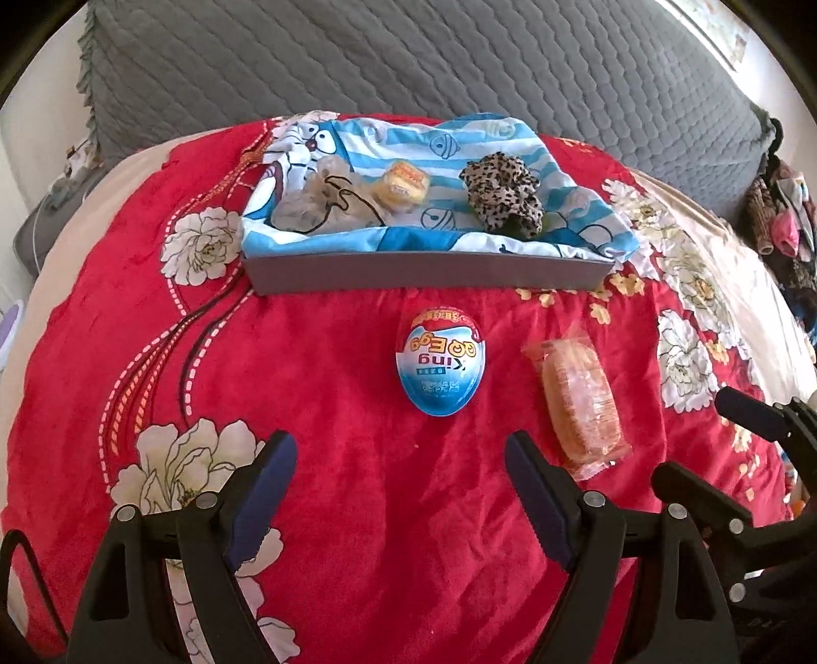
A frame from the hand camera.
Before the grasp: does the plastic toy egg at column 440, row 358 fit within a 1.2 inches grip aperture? no
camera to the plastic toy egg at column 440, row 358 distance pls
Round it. 16 centimetres
